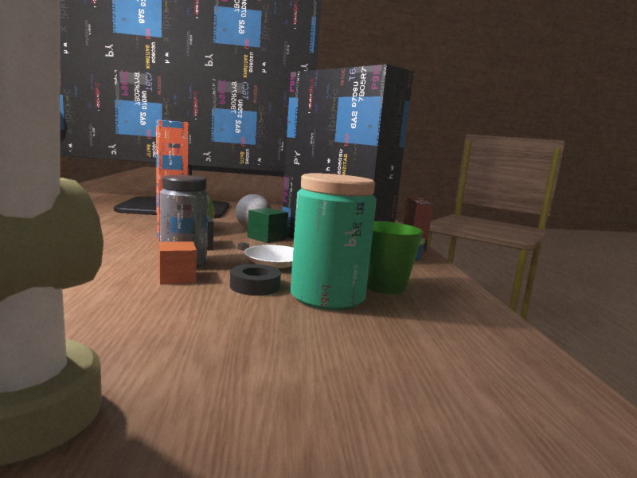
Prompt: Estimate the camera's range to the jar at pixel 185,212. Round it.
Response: 54 centimeters.

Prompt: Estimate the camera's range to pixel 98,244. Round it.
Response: 25 centimeters.

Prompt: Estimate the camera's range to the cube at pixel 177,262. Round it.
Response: 51 centimeters.

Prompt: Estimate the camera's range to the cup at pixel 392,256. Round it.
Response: 52 centimeters.

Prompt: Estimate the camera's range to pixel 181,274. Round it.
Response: 51 centimeters.

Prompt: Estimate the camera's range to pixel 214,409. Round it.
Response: 29 centimeters.

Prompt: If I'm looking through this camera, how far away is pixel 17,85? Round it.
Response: 20 centimeters.

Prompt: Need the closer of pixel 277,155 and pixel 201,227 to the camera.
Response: Pixel 201,227.

